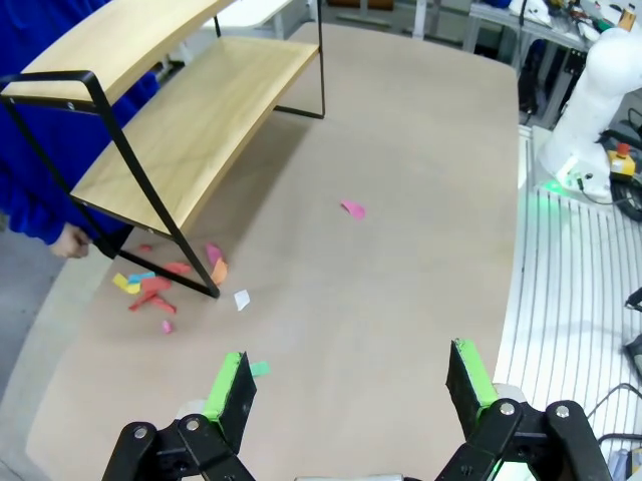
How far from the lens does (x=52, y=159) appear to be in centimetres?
52.9

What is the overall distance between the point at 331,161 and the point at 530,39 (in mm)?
1619

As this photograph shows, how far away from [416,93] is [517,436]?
0.766 m

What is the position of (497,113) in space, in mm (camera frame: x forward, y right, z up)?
(701, 378, 291)

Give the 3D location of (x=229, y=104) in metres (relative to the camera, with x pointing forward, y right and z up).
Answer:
(0.473, -0.133, 0.199)

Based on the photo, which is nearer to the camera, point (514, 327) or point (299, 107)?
point (514, 327)

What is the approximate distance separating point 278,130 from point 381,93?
0.242 m

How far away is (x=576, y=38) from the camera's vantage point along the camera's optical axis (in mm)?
1378

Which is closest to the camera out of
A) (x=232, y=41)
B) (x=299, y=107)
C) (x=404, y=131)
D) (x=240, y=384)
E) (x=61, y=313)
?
(x=240, y=384)

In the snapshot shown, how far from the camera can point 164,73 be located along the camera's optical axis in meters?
2.330

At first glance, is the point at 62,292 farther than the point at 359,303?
Yes

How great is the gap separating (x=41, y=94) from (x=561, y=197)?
3.167ft

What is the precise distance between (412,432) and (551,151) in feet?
2.402

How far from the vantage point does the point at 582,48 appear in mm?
1376

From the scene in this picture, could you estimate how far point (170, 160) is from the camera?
0.420 metres

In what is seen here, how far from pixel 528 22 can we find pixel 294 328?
6.222 ft

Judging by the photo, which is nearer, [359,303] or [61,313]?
[359,303]

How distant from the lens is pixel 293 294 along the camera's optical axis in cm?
50.1

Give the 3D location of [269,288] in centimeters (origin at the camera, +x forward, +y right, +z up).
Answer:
(50.7, -7.7, -5.9)

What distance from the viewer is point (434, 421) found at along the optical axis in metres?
0.405

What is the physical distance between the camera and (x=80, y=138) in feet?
1.810

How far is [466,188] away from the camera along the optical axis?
58.9cm

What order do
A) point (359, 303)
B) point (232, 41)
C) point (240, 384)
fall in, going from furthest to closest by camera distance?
point (232, 41)
point (359, 303)
point (240, 384)
